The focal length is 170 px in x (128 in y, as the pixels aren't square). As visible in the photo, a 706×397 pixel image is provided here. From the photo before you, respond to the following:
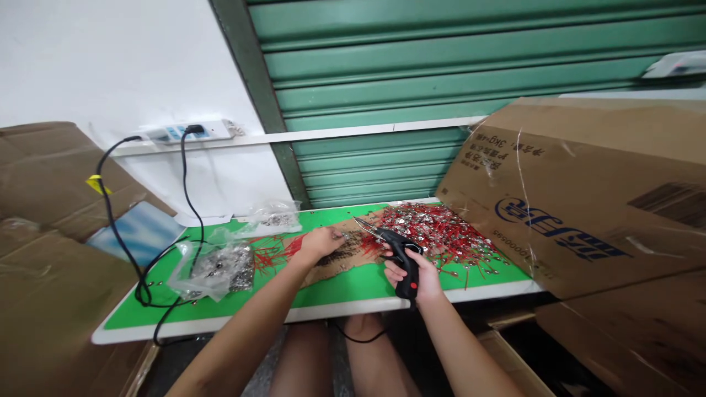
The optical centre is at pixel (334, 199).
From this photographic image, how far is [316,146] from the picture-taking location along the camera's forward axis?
498 millimetres

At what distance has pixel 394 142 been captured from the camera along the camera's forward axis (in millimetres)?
512

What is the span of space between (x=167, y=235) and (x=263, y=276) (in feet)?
1.35

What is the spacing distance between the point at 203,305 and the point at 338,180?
1.825 ft

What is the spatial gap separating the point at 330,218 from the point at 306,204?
0.12m

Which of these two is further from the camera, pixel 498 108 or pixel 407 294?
pixel 498 108

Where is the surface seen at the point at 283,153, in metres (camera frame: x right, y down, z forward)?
(-0.147, -0.175, 0.492)

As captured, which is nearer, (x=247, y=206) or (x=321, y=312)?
(x=321, y=312)

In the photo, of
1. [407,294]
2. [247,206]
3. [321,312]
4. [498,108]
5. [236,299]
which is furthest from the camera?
[247,206]

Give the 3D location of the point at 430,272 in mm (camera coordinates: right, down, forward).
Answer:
(187, 191, 339)

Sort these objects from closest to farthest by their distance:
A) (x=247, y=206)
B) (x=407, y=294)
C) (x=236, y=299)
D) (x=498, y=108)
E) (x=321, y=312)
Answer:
(x=407, y=294), (x=321, y=312), (x=236, y=299), (x=498, y=108), (x=247, y=206)

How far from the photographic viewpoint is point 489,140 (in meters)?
0.43

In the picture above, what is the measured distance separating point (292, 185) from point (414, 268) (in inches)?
17.98

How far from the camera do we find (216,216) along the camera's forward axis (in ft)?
2.20

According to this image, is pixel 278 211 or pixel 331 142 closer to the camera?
pixel 331 142

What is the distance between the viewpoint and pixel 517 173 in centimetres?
37.6

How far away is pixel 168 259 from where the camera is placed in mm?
519

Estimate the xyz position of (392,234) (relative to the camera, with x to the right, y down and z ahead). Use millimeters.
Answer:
(128, 106, 390)

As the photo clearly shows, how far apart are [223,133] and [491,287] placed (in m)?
0.75

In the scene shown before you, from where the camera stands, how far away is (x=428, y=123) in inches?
17.62

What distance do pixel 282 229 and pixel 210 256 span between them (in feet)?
0.68

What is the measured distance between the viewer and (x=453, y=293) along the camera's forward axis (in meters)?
0.36

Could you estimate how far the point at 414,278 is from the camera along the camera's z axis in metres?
0.34
